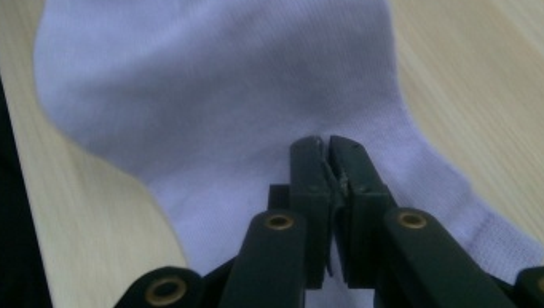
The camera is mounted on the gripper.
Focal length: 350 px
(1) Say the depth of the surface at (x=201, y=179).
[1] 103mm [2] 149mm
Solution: [1]
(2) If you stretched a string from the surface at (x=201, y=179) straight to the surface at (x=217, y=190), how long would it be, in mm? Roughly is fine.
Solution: 6mm
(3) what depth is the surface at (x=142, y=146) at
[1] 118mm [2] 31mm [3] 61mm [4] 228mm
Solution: [1]
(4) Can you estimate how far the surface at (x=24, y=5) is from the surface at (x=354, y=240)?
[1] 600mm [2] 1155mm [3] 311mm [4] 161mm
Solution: [4]
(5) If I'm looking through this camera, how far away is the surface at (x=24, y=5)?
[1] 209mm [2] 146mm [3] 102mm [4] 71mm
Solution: [2]
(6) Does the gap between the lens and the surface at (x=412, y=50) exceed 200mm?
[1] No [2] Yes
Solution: [1]
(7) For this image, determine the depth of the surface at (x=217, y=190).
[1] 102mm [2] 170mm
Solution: [1]
